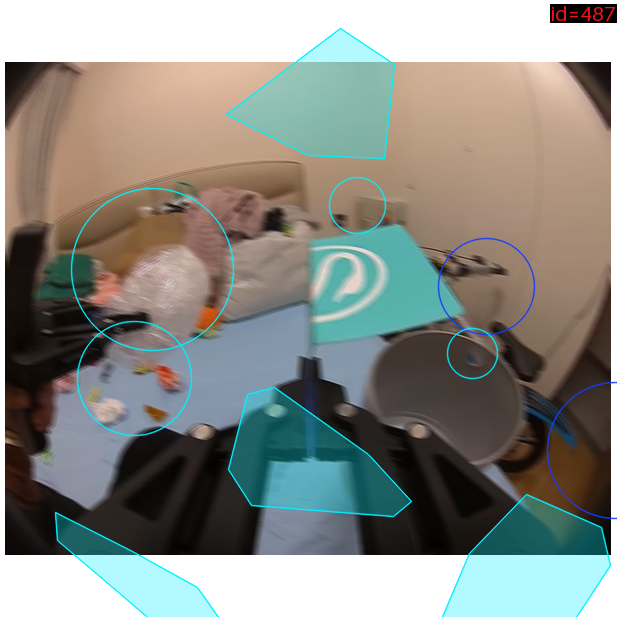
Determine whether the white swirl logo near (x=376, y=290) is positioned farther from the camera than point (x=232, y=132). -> no
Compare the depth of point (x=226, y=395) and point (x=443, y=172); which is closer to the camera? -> point (x=226, y=395)
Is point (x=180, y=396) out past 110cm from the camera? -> no
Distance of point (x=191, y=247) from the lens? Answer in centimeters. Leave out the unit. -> 74.4
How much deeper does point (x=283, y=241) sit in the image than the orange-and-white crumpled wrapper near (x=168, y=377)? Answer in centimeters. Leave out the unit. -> 31.5
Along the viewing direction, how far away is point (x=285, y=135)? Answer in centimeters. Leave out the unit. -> 111.0
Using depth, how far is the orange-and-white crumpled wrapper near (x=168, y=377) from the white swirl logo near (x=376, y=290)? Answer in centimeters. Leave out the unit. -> 63.6
